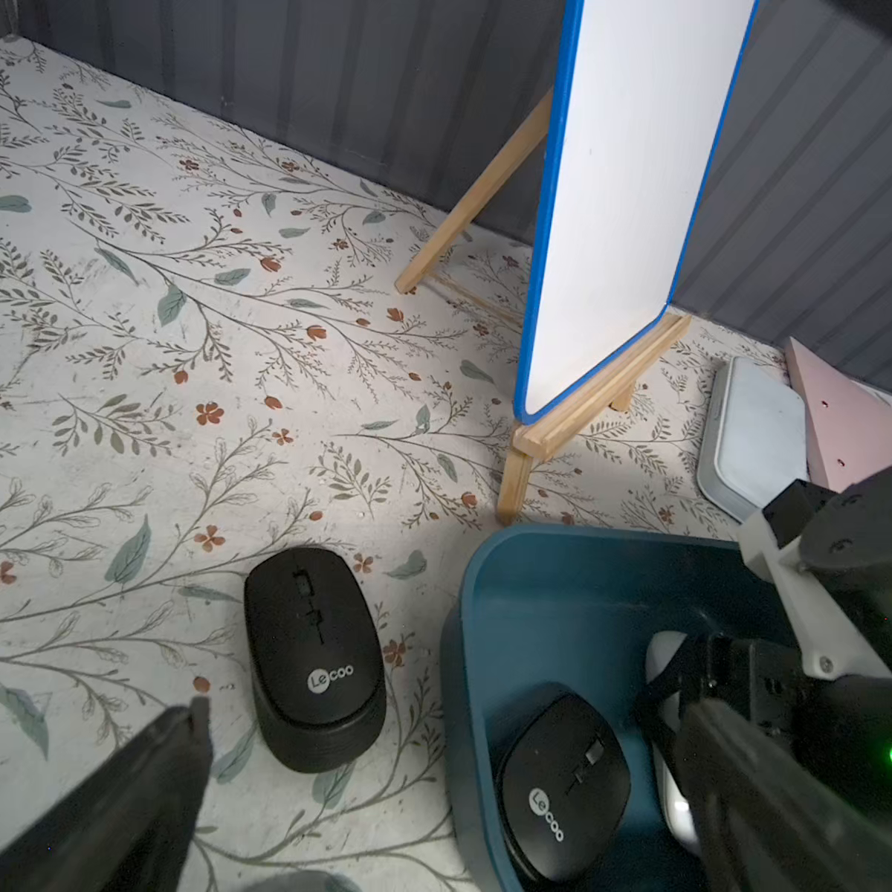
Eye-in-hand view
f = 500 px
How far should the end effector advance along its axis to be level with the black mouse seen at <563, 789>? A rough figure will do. 7 centimeters.
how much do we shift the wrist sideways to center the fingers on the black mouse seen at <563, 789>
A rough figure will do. Right 6 centimeters.
